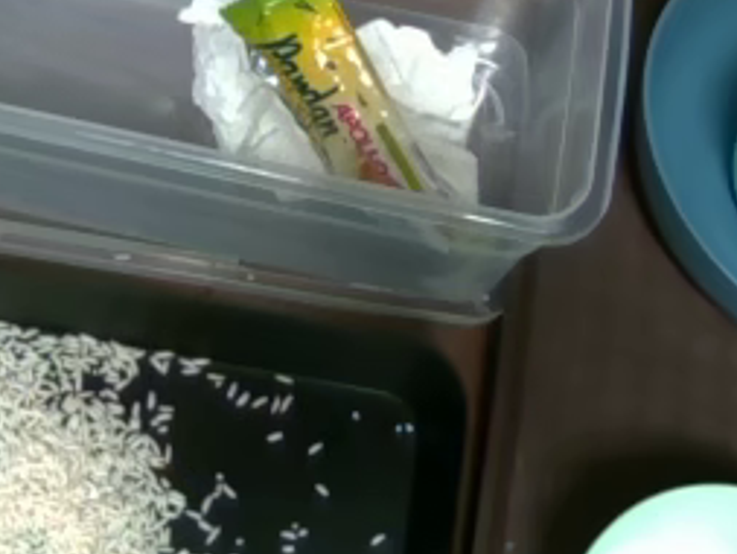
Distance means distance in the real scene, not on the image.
The segment joining the point at column 447, row 126 and the point at column 77, row 432 has a length of 0.182 m.
With the point at column 272, row 208 set to zero depth, the point at column 447, row 126 sits at 0.064 m.
Relative to the camera, the point at column 633, row 427 sits at a depth of 0.370 m.
The point at column 286, row 214 appears at a camera distance of 0.313 m.
Measured in 3D, the distance from the point at column 441, row 540 to the point at column 272, row 208 is 0.131 m.
Measured from the camera, the point at column 48, row 304 is 0.350 m away.
The point at column 441, row 540 is at a depth of 0.334 m.
The point at column 77, row 432 lies at roughly 0.340 m from the camera.
